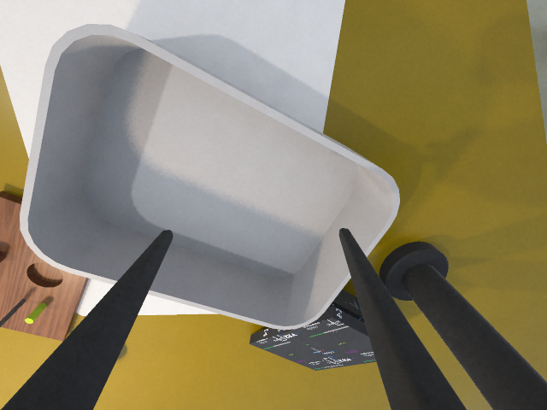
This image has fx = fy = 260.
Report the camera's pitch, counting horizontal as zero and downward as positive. ~64°
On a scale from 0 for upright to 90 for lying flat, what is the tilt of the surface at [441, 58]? ~90°
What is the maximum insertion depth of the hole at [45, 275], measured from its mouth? ~1cm
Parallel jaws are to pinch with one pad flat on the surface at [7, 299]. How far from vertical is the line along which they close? ~0°
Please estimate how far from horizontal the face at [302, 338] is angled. ~25°
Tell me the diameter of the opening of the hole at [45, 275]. ~4cm
